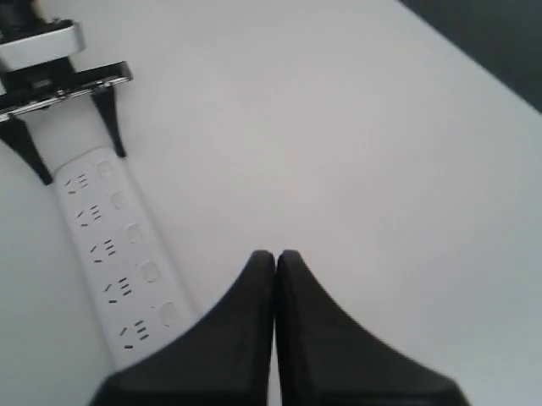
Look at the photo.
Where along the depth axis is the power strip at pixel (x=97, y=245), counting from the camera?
Its depth is about 392 millimetres.
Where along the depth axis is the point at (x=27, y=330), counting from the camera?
Its depth is about 390 millimetres.
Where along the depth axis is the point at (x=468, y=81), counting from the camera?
Its depth is about 451 millimetres.
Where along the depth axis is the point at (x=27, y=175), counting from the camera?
Its depth is about 468 millimetres.
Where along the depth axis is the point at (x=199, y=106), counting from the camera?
Its depth is about 483 millimetres.
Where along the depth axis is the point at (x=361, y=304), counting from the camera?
Its depth is about 362 millimetres.
